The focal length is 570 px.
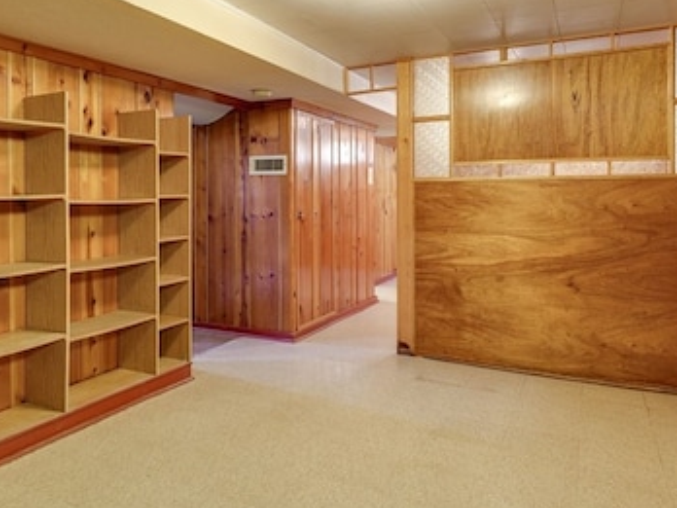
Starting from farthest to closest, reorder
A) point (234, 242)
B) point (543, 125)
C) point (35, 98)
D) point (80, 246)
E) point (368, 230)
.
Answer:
point (368, 230), point (234, 242), point (543, 125), point (80, 246), point (35, 98)

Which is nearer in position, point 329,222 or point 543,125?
point 543,125

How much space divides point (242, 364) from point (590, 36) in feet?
11.1

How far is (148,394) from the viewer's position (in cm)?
358

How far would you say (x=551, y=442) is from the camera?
3150 millimetres

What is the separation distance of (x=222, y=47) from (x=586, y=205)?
2673 millimetres

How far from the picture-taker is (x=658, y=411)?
12.1 ft

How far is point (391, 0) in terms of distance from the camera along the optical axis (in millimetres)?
3210

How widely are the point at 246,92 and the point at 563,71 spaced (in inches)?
93.8

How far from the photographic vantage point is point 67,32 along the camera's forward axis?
2757 millimetres

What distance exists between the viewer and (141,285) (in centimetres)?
366

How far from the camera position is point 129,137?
362 cm

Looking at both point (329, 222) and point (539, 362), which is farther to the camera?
point (329, 222)

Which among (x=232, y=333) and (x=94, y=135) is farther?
(x=232, y=333)

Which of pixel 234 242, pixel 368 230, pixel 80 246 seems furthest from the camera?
pixel 368 230

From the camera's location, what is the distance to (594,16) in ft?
11.9

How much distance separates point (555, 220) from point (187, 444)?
9.49 feet

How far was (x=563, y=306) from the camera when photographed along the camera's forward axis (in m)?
4.25

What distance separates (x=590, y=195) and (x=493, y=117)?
0.87 metres

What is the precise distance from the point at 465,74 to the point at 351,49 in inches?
35.6

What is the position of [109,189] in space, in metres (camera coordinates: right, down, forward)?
(-1.51, -0.42, 3.59)

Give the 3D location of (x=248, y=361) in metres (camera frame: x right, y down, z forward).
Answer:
(-0.73, 0.83, 4.50)

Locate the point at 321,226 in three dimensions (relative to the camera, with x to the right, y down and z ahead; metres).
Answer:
(-0.19, -0.28, 5.69)
